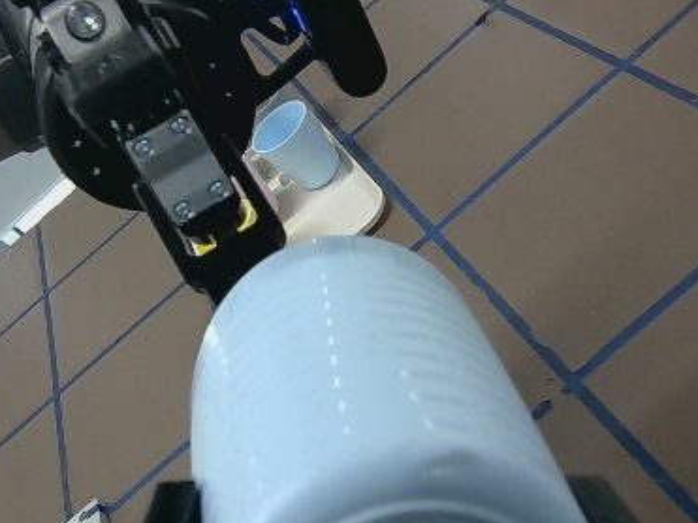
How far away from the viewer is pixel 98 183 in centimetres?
30.1

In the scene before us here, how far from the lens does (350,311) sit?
6.45 inches

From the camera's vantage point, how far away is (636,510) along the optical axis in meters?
0.57

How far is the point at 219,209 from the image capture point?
260 mm

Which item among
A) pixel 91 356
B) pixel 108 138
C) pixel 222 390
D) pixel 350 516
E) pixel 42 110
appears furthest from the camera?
pixel 91 356

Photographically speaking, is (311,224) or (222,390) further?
(311,224)

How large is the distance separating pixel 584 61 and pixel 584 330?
323mm

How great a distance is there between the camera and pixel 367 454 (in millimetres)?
123

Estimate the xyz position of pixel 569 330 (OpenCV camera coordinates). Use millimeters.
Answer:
(170, 53, 691)

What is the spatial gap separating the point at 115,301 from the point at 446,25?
55.3cm

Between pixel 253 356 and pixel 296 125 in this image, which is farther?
pixel 296 125

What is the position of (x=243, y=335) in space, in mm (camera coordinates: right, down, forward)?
(-21, 15, 173)

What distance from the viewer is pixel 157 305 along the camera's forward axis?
107.4cm

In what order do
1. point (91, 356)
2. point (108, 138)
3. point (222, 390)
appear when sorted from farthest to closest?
point (91, 356)
point (108, 138)
point (222, 390)

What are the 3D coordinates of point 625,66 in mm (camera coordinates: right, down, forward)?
(263, -186, 835)

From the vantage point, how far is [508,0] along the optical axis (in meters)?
1.02

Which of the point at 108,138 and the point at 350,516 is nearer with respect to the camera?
the point at 350,516

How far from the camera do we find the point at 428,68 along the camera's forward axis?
40.80 inches

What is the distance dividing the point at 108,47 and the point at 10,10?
20.5 centimetres

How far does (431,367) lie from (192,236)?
134mm

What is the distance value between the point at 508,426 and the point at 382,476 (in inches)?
0.99

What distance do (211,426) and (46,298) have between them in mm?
1185

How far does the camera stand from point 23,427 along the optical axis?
1084mm
